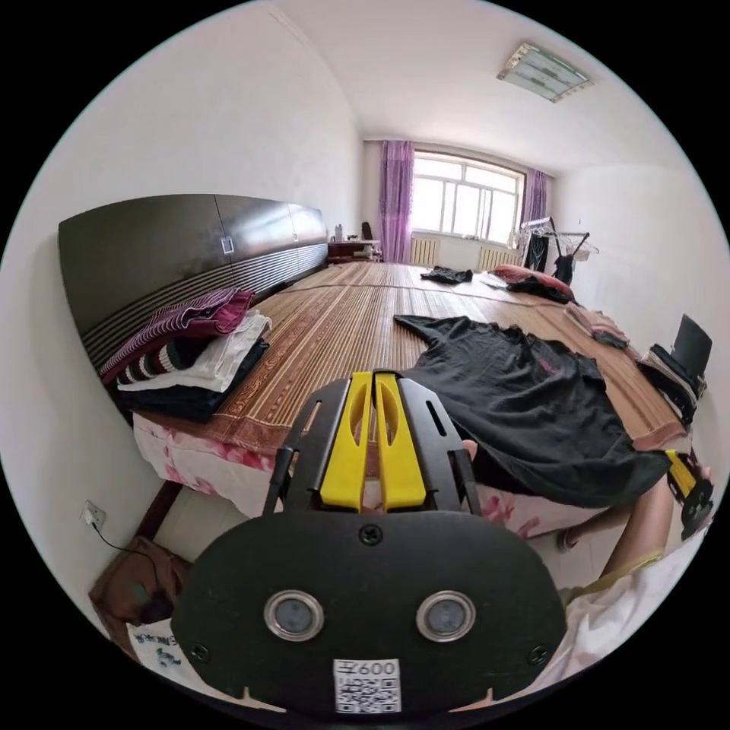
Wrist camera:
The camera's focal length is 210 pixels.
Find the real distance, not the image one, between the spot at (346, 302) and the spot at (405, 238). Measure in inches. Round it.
177

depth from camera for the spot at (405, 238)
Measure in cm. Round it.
457

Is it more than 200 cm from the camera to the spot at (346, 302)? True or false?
False

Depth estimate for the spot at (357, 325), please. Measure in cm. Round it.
93

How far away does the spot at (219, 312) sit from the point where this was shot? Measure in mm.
512

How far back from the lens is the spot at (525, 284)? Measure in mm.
1513

